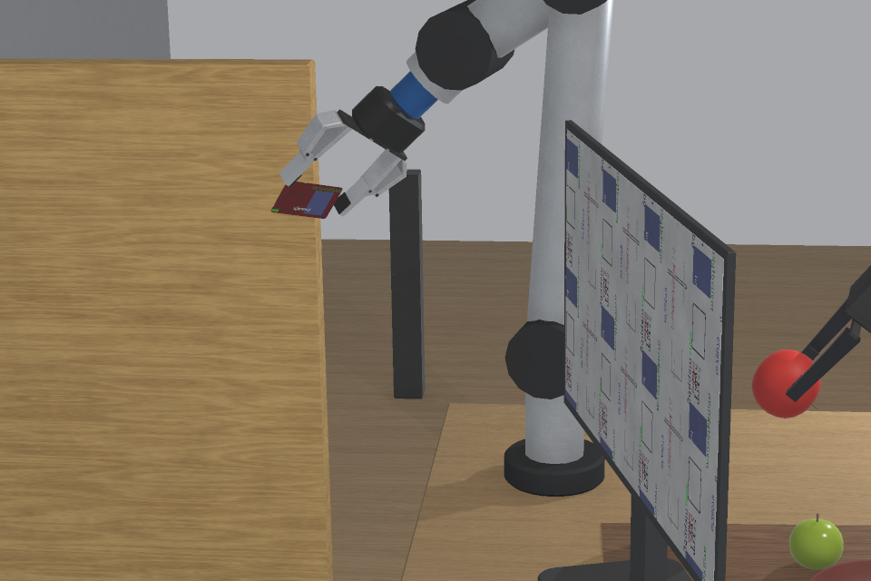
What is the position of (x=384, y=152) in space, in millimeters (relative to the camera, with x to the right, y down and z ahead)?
(-67, -179, 2477)

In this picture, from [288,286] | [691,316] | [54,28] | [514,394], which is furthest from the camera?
[54,28]

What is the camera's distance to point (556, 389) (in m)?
2.368

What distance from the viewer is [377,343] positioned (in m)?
5.746

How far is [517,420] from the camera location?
2660 mm

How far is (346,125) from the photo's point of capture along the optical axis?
2381mm

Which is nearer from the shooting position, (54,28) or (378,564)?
(378,564)

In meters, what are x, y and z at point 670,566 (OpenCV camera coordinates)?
(0.270, 0.316, 2.184)

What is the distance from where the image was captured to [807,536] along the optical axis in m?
2.168

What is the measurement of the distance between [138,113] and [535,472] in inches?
35.45

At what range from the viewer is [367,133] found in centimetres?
239.0

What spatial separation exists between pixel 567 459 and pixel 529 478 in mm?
56

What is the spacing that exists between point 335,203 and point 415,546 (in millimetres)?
489

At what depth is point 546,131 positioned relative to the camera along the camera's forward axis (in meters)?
2.300

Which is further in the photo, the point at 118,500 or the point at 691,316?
the point at 118,500

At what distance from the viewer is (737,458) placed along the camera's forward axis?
2.515m

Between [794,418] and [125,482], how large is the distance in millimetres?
1091
